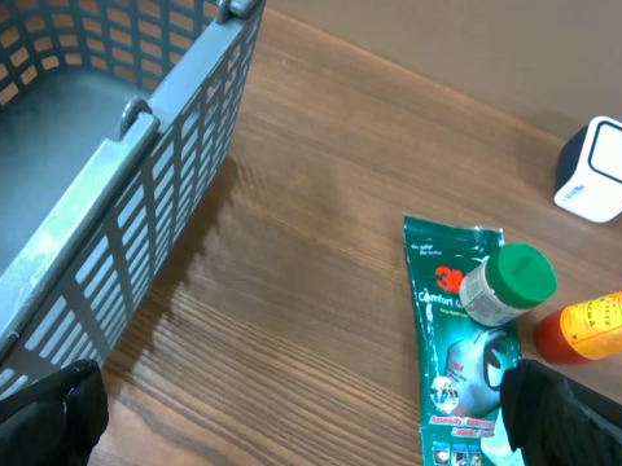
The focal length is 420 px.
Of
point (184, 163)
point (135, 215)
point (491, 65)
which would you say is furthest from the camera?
point (491, 65)

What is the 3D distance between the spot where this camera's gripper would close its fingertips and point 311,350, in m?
0.346

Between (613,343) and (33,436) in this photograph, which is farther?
(613,343)

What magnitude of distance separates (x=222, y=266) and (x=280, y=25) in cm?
44.2

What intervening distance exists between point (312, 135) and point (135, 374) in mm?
367

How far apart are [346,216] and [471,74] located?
350 millimetres

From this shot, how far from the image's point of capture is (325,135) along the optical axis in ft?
1.915

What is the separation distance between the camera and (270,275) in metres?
0.462

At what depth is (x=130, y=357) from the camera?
0.390 metres

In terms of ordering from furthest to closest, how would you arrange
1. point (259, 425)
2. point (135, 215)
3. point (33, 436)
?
point (259, 425) → point (135, 215) → point (33, 436)

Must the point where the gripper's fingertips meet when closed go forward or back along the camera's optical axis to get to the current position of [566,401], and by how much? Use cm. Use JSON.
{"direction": "back", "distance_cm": 1.9}

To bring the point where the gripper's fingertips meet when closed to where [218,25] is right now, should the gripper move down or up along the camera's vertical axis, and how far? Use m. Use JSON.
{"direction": "up", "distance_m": 0.149}

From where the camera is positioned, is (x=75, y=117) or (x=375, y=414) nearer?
(x=375, y=414)

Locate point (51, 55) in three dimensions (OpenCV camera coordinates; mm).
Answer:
(-298, -204, 476)

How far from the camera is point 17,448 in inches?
2.71

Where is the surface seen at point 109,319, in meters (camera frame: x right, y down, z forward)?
(-0.145, 0.062, 0.302)

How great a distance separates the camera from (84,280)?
21.6 centimetres

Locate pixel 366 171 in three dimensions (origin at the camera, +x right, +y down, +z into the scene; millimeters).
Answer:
(74, -83, 567)

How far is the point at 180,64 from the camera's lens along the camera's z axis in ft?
0.700

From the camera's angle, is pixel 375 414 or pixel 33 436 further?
pixel 375 414

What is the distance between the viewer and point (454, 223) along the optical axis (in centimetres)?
55.7

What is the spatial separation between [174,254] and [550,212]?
519 millimetres

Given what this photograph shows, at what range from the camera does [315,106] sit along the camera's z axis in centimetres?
60.7

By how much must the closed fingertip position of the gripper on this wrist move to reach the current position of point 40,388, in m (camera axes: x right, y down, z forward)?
(-0.048, -0.005, -0.019)

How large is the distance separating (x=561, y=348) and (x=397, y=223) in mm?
230

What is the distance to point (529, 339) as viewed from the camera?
49.2 cm

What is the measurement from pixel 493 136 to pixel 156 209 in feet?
1.857
